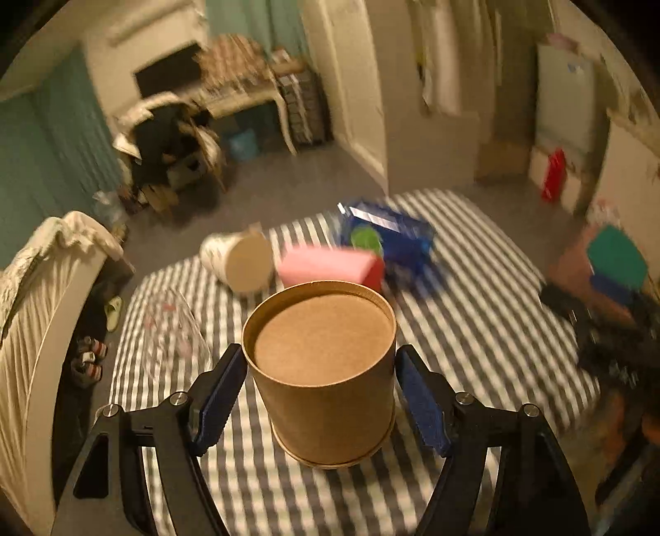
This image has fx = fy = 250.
**Question:** How distant is the spot at [349, 372] from the spot at [514, 141] in millimeters?
**Answer:** 1838mm.

**Question:** How distant is the spot at [366, 462] from the spot at [258, 196] in millimeters?
**Answer:** 1631mm.

**Question:** How distant is the spot at [222, 346] from the spot at [492, 279] in millimeters?
**Answer:** 311mm.

**Question:** Check which of the spot at [349, 372] and the spot at [144, 153] is farther from the camera.
**Answer:** The spot at [144, 153].

